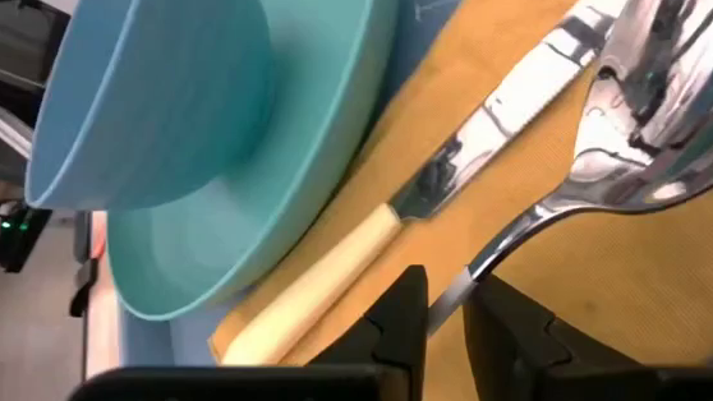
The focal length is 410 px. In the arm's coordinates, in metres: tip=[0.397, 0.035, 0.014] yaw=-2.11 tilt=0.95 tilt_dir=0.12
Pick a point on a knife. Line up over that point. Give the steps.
Knife: pixel (555, 61)
Spot straight below the gripper: (466, 286)
Offset right in the image: about 0.035 m
Offset up in the image: about 0.057 m
Image right, in the arm's axes = (cos(yaw), sin(yaw)) = (cos(-2.11), sin(-2.11)) = (-0.513, -0.858)
Image up, in the arm's axes = (-sin(yaw), cos(yaw)) = (0.858, -0.513)
Move = offset right * image right + offset up * image up = 0.035 * (-0.513, -0.858) + 0.057 * (0.858, -0.513) = (0.031, -0.059) m
New position = tip + move = (0.397, 0.035) + (0.031, -0.059) = (0.428, -0.024) m
Length of the move = sqrt(0.031^2 + (-0.059)^2) = 0.067 m
Lined up already (within 0.02 m)? 0.067 >= 0.02, so no
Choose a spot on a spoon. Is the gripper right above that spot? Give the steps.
Spoon: pixel (699, 88)
Spot straight below the gripper: (466, 286)
Offset right in the image: about 0.063 m
Offset up in the image: about 0.029 m
Image right, in the arm's axes = (cos(yaw), sin(yaw)) = (cos(-2.11), sin(-2.11)) = (-0.513, -0.858)
Image up, in the arm's axes = (-sin(yaw), cos(yaw)) = (0.858, -0.513)
Move = offset right * image right + offset up * image up = 0.063 * (-0.513, -0.858) + 0.029 * (0.858, -0.513) = (-0.007, -0.069) m
New position = tip + move = (0.397, 0.035) + (-0.007, -0.069) = (0.390, -0.034) m
Length of the move = sqrt((-0.007)^2 + (-0.069)^2) = 0.069 m
Lined up (within 0.02 m)? 0.069 >= 0.02, so no
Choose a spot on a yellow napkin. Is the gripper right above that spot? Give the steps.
Yellow napkin: pixel (665, 280)
Spot straight below the gripper: (466, 286)
Offset right in the image: about 0.049 m
Offset up in the image: about -0.003 m
Image right, in the arm's axes = (cos(yaw), sin(yaw)) = (cos(-2.11), sin(-2.11)) = (-0.513, -0.858)
Image up, in the arm's axes = (-sin(yaw), cos(yaw)) = (0.858, -0.513)
Move = offset right * image right + offset up * image up = 0.049 * (-0.513, -0.858) + (-0.003) * (0.858, -0.513) = (-0.028, -0.041) m
New position = tip + move = (0.397, 0.035) + (-0.028, -0.041) = (0.369, -0.006) m
Length of the move = sqrt((-0.028)^2 + (-0.041)^2) = 0.050 m
Lined up (within 0.02 m)? 0.050 >= 0.02, so no
